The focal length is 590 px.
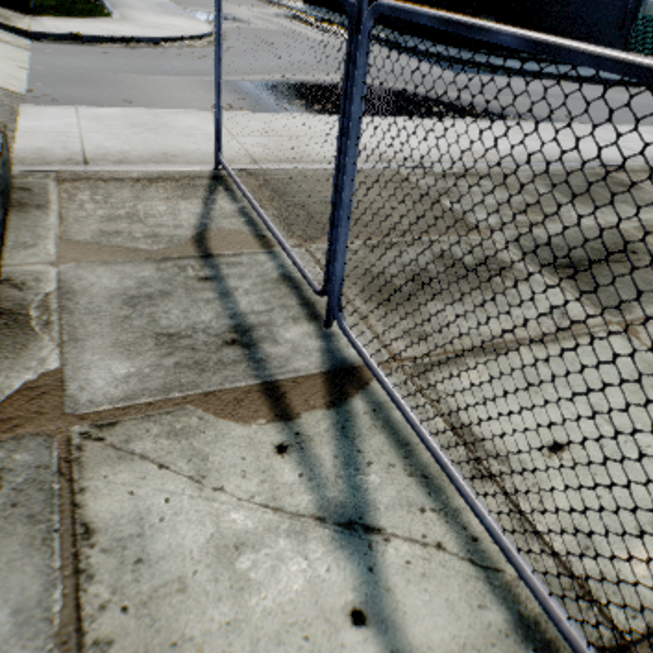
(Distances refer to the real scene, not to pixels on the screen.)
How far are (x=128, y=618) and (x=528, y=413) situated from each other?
7.97 feet

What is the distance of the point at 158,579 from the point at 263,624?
1.58 ft

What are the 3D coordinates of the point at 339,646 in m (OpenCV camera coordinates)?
(0.06, 1.23, 2.38)

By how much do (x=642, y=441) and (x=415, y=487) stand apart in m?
1.55

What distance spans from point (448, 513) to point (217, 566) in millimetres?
1113

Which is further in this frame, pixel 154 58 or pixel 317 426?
pixel 154 58

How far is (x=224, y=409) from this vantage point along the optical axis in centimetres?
350

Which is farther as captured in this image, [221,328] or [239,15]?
[239,15]

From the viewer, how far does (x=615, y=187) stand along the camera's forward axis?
8262 millimetres

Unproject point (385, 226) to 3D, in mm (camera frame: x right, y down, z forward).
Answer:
(640, -1055, 6096)

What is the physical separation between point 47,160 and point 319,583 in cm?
598

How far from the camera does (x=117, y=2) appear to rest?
75.5ft

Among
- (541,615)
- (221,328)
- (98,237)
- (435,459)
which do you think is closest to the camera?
(541,615)

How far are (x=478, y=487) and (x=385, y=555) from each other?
26.7 inches

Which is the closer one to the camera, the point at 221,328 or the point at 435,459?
the point at 435,459

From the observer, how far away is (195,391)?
3616 millimetres

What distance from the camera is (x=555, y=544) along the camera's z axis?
9.27 feet

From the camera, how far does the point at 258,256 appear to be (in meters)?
5.23

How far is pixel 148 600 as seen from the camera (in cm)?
250

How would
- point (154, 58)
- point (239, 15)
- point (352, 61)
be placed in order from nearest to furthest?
point (352, 61)
point (154, 58)
point (239, 15)

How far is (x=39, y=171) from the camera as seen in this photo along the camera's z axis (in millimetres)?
6501

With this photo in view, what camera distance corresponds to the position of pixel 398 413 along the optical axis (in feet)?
11.7

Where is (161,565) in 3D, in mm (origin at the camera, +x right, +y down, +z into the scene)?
(-673, 992, 2640)
